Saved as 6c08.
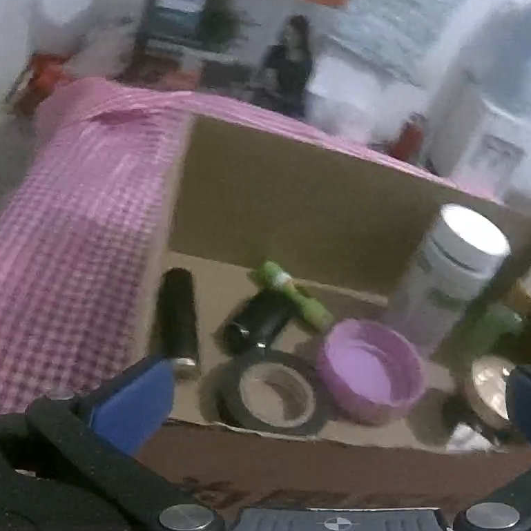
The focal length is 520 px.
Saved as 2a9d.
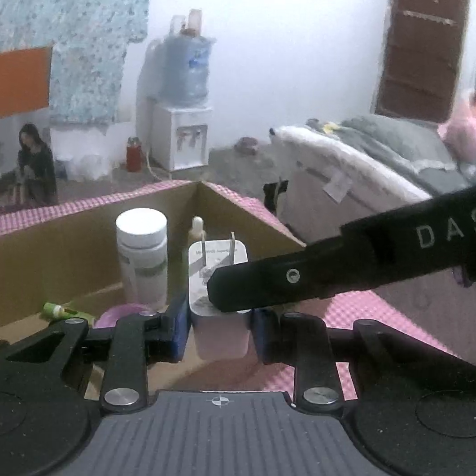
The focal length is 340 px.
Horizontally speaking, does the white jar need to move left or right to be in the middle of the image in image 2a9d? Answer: right
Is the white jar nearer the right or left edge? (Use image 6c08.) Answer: right
